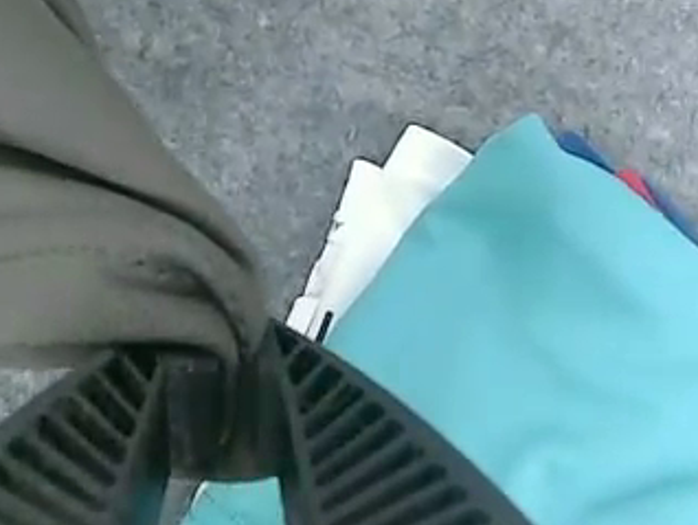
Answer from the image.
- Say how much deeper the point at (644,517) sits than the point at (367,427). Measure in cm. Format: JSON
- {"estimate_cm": 19}
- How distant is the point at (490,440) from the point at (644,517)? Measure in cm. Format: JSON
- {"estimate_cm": 5}
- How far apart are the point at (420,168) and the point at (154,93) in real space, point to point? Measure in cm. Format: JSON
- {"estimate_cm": 9}
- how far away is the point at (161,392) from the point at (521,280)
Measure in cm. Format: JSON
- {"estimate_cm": 19}
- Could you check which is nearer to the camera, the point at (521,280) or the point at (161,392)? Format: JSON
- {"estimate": "point at (161,392)"}
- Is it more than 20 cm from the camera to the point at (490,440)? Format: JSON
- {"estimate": true}
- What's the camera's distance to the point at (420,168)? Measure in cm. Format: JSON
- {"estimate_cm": 31}
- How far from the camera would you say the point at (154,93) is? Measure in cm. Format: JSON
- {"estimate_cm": 30}
